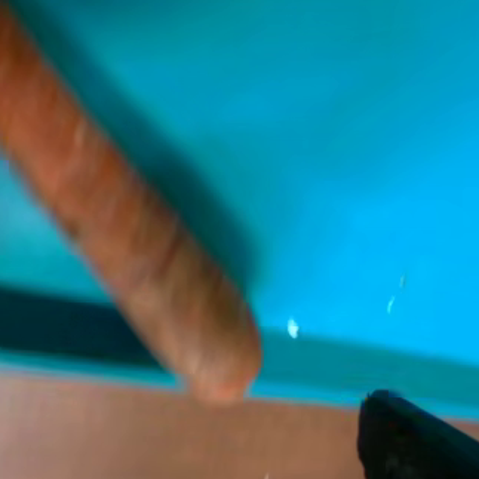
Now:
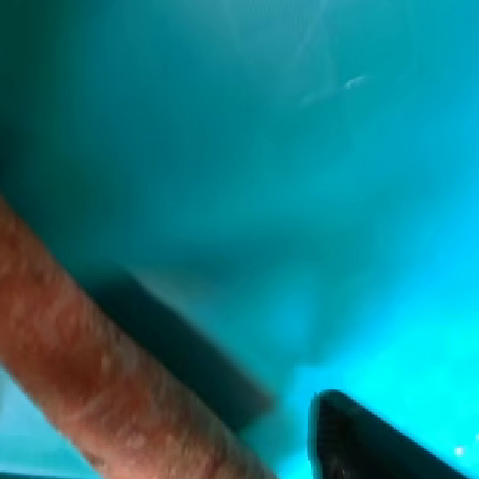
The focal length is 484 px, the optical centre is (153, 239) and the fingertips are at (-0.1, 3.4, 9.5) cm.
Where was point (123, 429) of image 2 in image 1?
[97, 194]
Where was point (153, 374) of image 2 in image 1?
[121, 158]
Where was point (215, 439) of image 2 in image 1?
[176, 227]
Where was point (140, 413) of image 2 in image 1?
[109, 183]
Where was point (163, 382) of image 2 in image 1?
[130, 167]
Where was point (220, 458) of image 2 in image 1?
[179, 239]
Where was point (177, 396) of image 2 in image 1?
[142, 181]
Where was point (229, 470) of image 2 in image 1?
[188, 253]
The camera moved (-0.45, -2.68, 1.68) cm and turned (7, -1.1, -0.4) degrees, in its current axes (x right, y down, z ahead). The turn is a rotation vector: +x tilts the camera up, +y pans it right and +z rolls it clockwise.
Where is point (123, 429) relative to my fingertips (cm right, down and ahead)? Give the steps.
Match in image 1: (97, 194)
Lens distortion: small
With the camera's turn undone = (97, 194) rotated by (-7, 1.1, 0.4) degrees = (107, 253)
Parallax in y = 253 - 429 = -176 px
Pixels from centre = 253 - 239 = 14 px
Depth = (focal length × move down - pixels from centre × move ahead) / parallax = (484 × (-2.68) - 14 × 1.68) / (-176) = (-1297.12 - 23.52) / (-176) = -1320.64 / (-176) = 7.5 cm
Right of the camera = (x - centre x) × depth / focal length = (123 - 153) × 7.5 / 484 = -0.5 cm
Down from the camera = (y - centre y) × depth / focal length = (429 - 239) × 7.5 / 484 = 2.9 cm
Offset = (right, down, depth) - fingertips = (-0.5, 2.9, 7.5) - (-0.1, 3.4, 9.5) = (-0.4, -0.5, -2.0) cm
Would closing now pinch that exact spot? maybe
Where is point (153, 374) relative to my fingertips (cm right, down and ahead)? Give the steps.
Match in image 1: (121, 158)
Lens distortion: small
With the camera's turn undone = (121, 158) rotated by (-7, 1.1, 0.4) degrees = (131, 218)
Parallax in y = 218 - 374 = -156 px
Pixels from centre = 218 - 239 = -21 px
Depth = (focal length × move down - pixels from centre × move ahead) / parallax = (484 × (-2.68) - (-21) × 1.68) / (-156) = (-1297.12 - (-35.28)) / (-156) = -1261.84 / (-156) = 8.1 cm
Right of the camera = (x - centre x) × depth / focal length = (153 - 153) × 8.1 / 484 = 0.0 cm
Down from the camera = (y - centre y) × depth / focal length = (374 - 239) × 8.1 / 484 = 2.3 cm
Offset = (right, down, depth) - fingertips = (0.0, 2.3, 8.1) - (-0.1, 3.4, 9.5) = (0.1, -1.1, -1.4) cm
Would closing now pinch that exact spot? maybe
